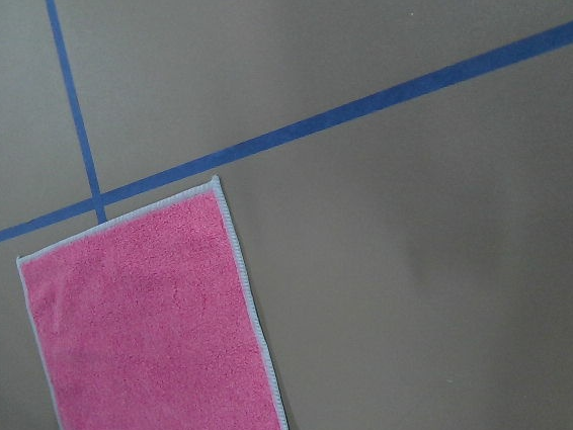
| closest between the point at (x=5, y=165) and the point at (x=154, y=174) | The point at (x=154, y=174). |
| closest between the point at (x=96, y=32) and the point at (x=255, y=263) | The point at (x=255, y=263). |
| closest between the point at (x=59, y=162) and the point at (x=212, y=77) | The point at (x=212, y=77). |
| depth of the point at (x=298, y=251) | 30.4 centimetres. |
